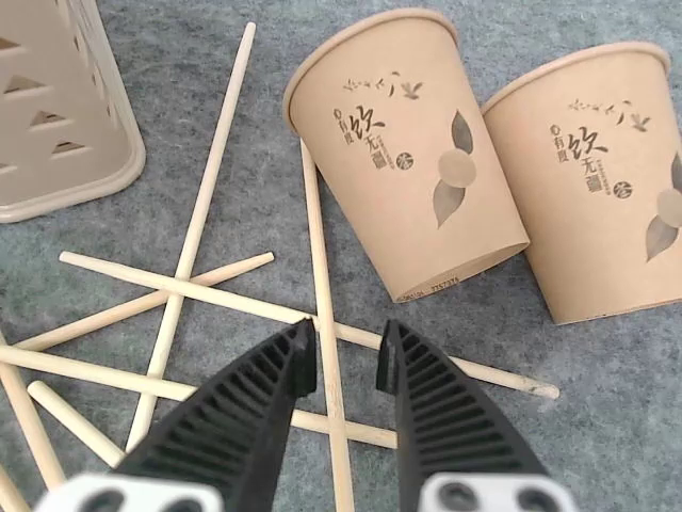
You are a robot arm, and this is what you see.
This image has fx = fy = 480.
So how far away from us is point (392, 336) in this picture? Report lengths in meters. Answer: about 0.128 m
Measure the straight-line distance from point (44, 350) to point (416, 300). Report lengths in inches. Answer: about 5.7 in
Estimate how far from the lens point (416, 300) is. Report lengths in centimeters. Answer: about 20.0 cm
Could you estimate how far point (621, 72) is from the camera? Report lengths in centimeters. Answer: about 16.3 cm
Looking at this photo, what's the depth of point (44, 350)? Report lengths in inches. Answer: about 7.1 in
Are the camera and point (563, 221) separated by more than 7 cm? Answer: yes
